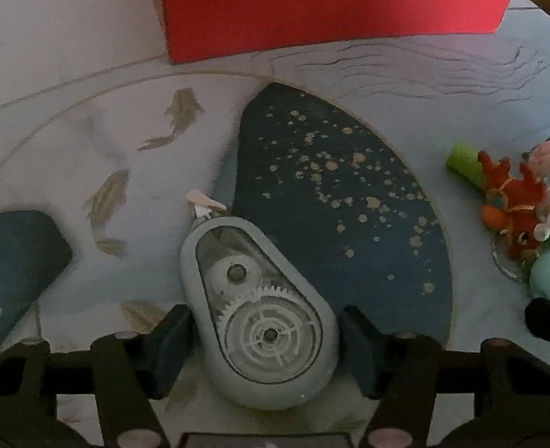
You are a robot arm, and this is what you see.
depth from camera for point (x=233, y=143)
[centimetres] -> 22.0cm
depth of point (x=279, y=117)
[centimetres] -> 23.3cm
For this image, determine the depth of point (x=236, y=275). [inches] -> 6.3in
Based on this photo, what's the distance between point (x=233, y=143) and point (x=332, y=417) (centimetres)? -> 14.2cm
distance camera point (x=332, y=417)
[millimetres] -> 150mm
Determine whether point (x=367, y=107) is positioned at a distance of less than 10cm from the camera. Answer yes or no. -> no
